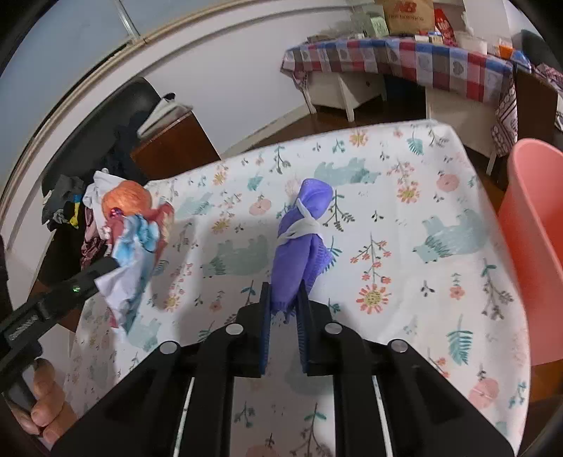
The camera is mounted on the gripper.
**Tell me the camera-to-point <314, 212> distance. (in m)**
0.140 m

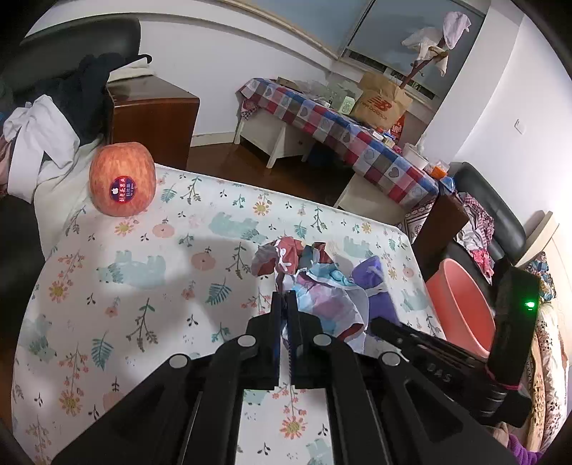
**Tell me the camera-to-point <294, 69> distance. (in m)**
1.299 m

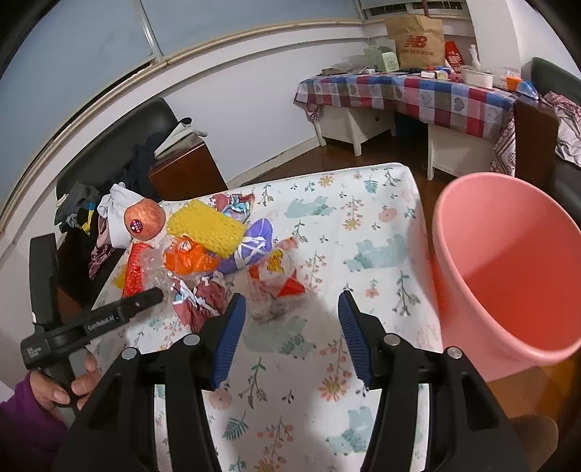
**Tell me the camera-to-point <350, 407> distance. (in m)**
0.121 m

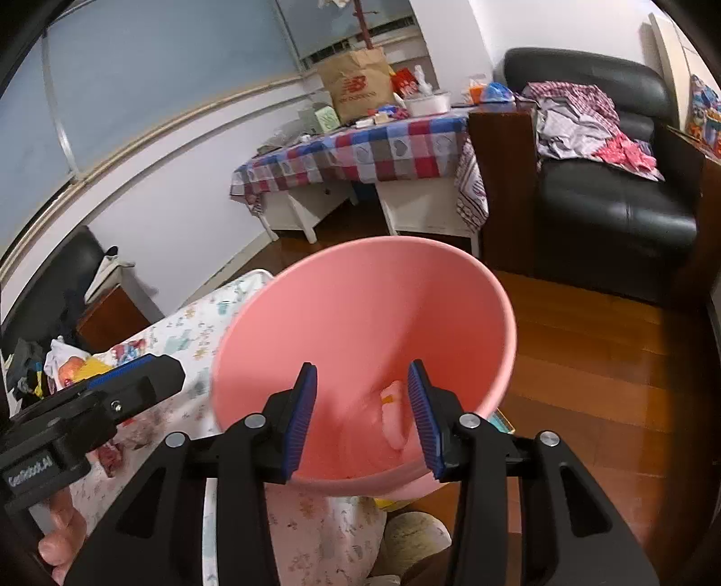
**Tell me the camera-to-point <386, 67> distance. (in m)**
0.958 m

